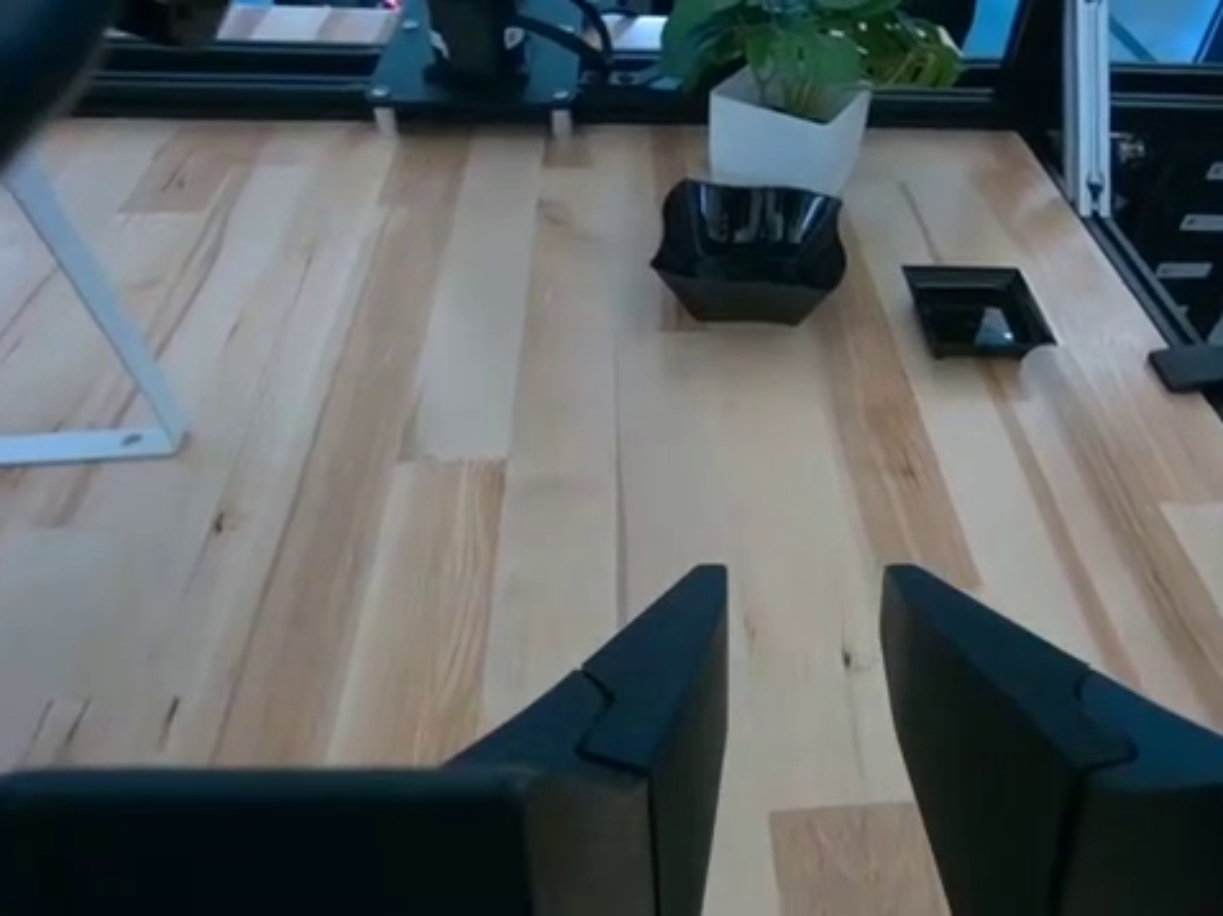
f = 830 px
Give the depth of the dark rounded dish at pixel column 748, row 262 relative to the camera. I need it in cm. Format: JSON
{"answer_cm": 41.4}
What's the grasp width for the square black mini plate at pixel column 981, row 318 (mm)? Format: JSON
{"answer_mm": 60}
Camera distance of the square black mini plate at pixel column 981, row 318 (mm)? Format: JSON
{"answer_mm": 408}
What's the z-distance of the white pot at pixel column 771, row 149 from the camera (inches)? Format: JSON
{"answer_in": 16.9}
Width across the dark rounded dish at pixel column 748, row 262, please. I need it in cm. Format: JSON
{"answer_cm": 8.9}
